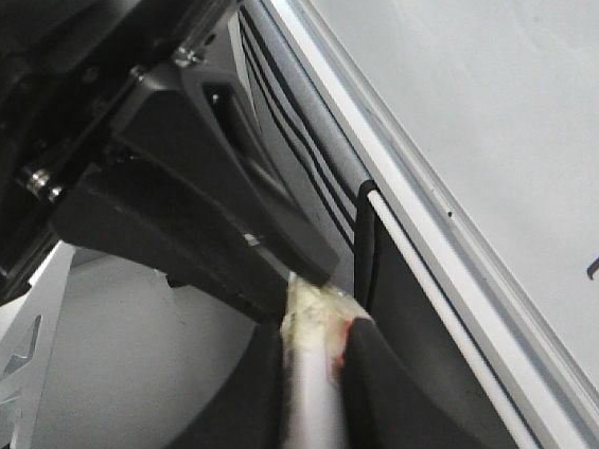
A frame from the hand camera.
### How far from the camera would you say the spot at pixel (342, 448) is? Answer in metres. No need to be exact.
0.09

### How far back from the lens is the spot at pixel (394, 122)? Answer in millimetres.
338

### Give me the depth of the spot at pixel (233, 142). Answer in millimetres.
161

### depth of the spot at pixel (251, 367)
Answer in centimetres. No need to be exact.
9

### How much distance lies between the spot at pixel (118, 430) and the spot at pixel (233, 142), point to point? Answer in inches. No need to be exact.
42

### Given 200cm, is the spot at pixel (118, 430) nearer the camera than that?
Yes

